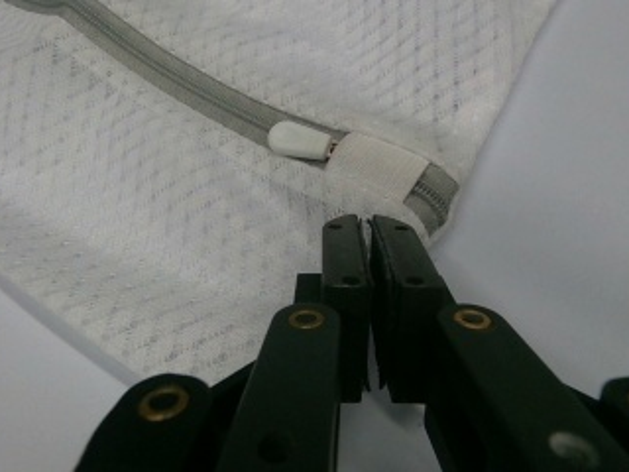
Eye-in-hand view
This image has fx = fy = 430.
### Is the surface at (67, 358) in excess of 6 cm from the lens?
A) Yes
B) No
A

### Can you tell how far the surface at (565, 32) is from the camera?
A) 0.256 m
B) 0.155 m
B

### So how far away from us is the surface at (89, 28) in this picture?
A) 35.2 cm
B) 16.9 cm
B

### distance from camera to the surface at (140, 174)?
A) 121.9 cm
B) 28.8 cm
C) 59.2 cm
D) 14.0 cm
D

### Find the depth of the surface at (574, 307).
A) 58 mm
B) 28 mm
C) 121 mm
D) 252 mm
C

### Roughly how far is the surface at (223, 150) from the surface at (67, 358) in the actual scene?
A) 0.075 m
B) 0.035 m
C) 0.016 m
A

